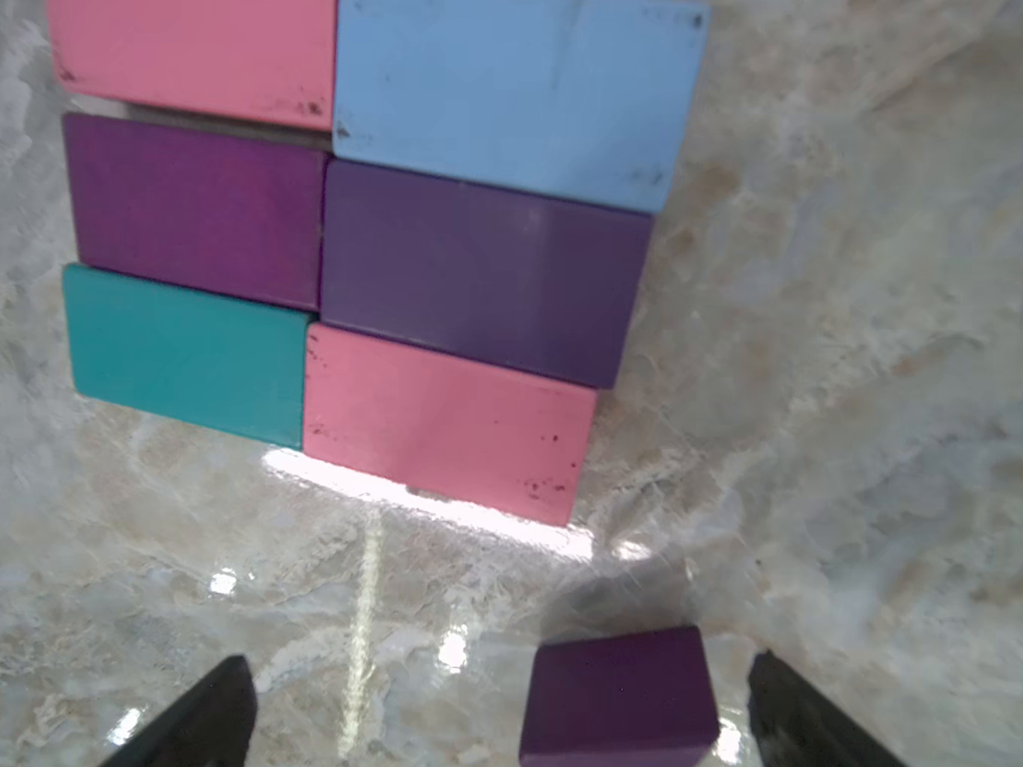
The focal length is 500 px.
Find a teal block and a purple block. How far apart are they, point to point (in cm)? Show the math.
Teal block: at (178, 352), depth ≈ 11.5 cm
Purple block: at (198, 209), depth ≈ 10.5 cm
Offset across the image ≈ 2.9 cm
Depth offset = 11.5 - 10.5 = 1.0 cm
Total distance = sqrt(offset across the image^2 + depth offset^2) = sqrt(2.9^2 + 1.0^2) = 3.1 cm
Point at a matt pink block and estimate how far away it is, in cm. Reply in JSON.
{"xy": [198, 28], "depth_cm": 9.4}
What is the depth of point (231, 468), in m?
0.139
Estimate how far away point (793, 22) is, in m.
0.088
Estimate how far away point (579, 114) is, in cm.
8.5
